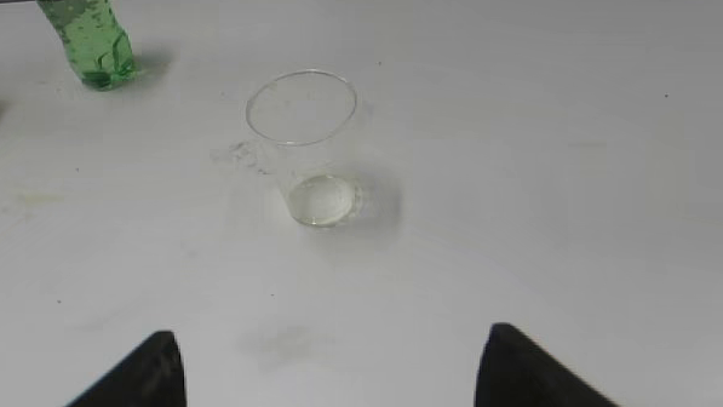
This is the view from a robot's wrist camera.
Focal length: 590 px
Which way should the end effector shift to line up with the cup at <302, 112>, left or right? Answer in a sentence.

From the hand's current position, the cup at <302, 112> is to the left.

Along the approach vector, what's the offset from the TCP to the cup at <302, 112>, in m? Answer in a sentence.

Depth-wise, along the approach, the cup at <302, 112> lies in front of the fingers by 0.315 metres.

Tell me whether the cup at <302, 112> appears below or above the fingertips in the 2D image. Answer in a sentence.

In the 2D image, the cup at <302, 112> is above the fingertips.

